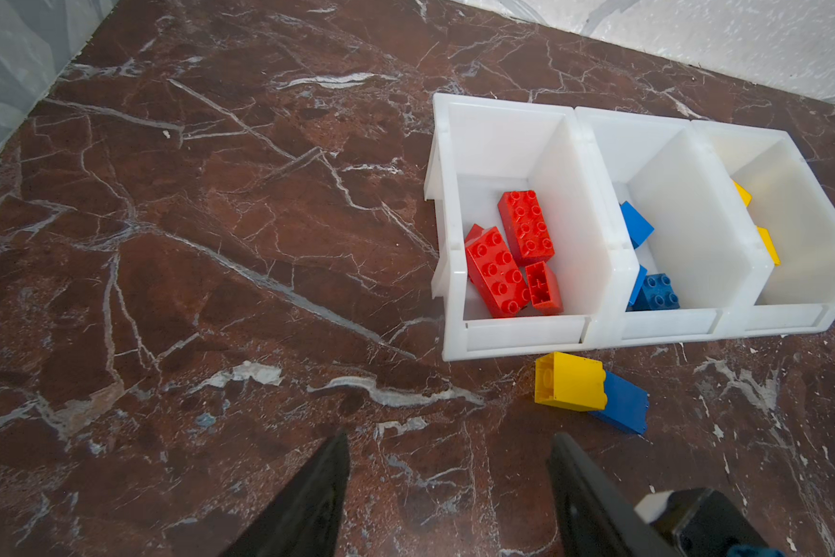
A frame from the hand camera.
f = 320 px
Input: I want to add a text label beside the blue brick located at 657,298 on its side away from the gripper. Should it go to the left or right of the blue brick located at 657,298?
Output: right
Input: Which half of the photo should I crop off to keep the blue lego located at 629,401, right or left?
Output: left
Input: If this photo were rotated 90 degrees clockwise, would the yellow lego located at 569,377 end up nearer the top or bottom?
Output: bottom
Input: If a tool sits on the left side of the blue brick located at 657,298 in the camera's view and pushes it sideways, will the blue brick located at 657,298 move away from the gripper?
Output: yes
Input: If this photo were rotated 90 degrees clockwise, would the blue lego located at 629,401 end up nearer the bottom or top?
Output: bottom
